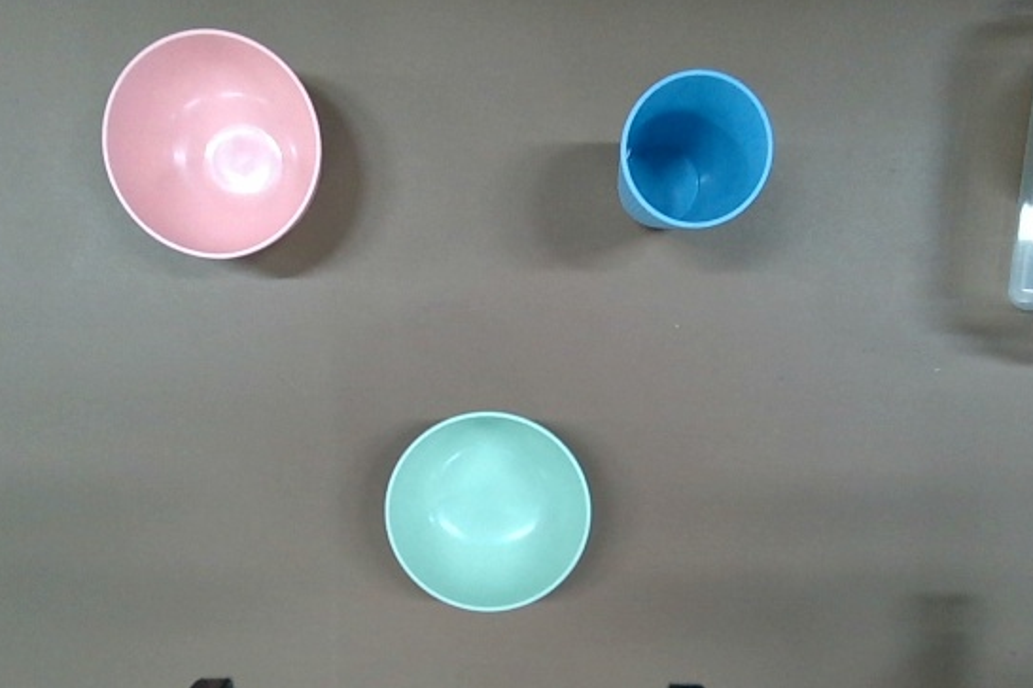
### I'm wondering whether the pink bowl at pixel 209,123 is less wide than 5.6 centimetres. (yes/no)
No

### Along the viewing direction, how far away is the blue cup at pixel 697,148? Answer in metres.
Around 0.479 metres

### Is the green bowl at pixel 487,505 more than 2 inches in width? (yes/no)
Yes

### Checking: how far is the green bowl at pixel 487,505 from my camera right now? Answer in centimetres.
Around 53.6 centimetres

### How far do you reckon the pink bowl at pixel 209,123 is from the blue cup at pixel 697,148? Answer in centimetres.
Around 32.5 centimetres

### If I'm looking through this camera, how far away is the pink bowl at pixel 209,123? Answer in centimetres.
Around 48.6 centimetres

